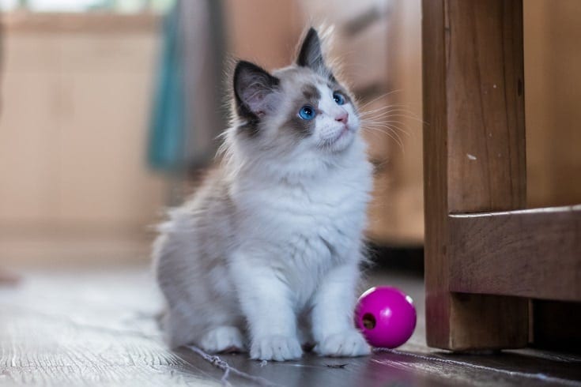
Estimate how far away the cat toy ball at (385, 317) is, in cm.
115.4
